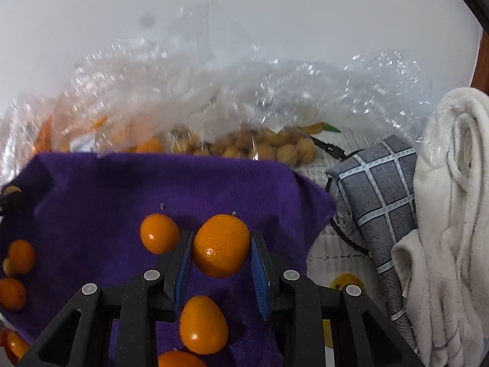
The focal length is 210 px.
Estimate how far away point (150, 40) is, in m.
0.170
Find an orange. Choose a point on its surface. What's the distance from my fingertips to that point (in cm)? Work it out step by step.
Where the fingertips would meet: at (223, 240), depth: about 12.9 cm
Orange: at (221, 245), depth: about 9.9 cm
Ahead = object depth - fingertip depth = 9.9 - 12.9 = -3.0 cm
Right of the fingertips: about -0.1 cm
Down from the fingertips: about -0.6 cm
Total distance = sqrt(ahead^2 + right^2 + down^2) = sqrt((-3.0)^2 + (-0.1)^2 + (-0.6)^2) = 3.1 cm
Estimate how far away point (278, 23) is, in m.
0.155
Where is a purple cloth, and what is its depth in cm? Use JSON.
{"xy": [98, 196], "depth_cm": 20.0}
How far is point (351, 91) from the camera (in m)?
0.119
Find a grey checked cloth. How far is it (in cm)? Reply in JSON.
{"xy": [380, 196], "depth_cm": 13.9}
